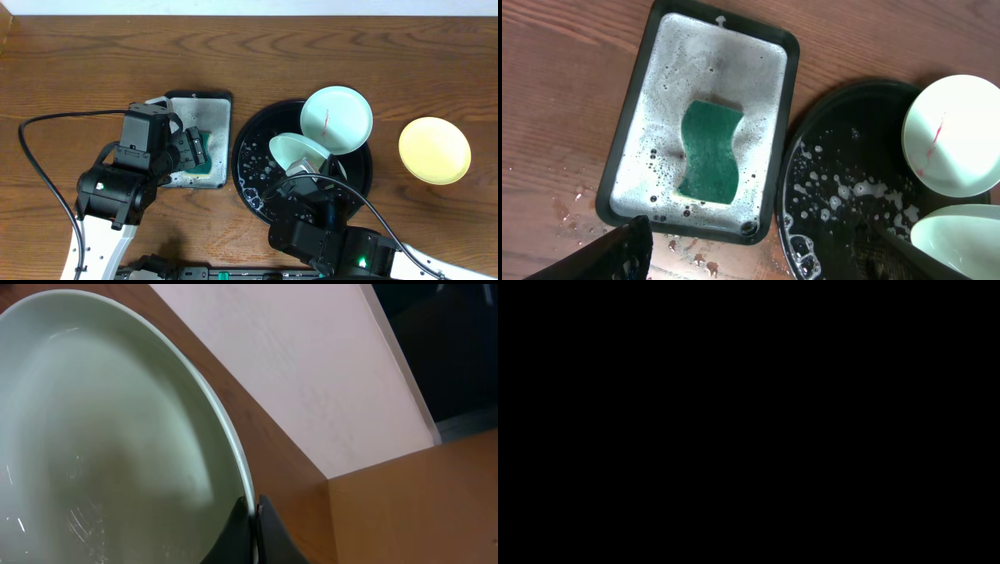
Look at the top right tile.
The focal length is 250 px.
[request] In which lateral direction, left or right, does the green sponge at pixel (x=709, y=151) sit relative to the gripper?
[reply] left
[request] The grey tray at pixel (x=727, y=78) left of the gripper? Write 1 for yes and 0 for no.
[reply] 1
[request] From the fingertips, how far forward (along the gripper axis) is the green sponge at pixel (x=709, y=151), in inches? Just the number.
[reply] 7
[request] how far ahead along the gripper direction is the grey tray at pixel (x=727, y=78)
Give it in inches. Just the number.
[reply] 10
